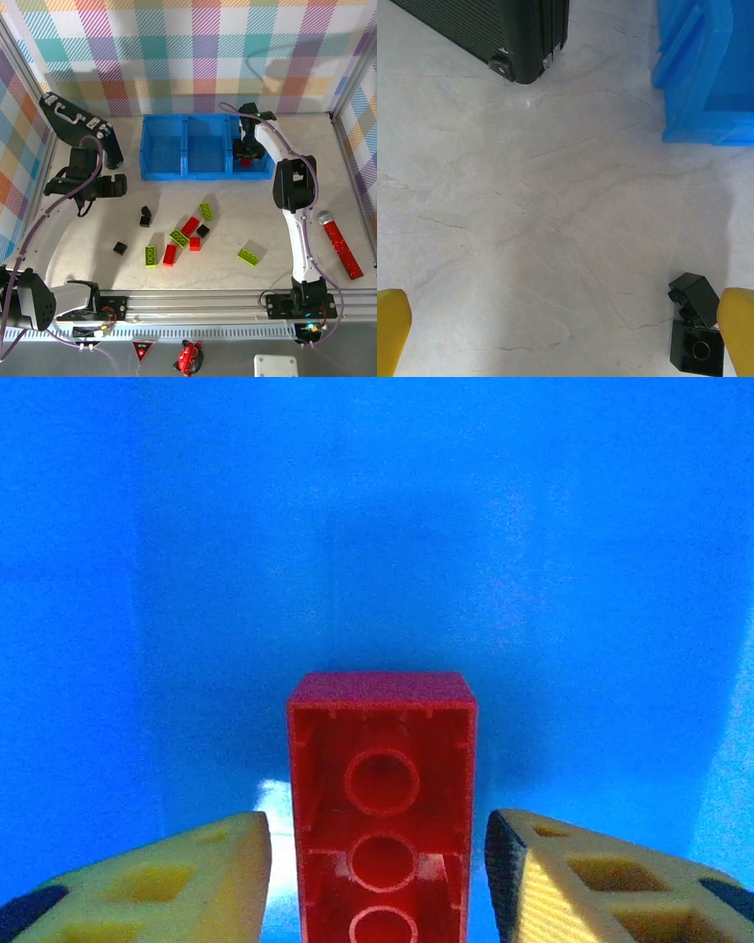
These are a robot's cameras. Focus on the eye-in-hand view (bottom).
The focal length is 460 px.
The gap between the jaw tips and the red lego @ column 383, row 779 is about 1.9 centimetres.
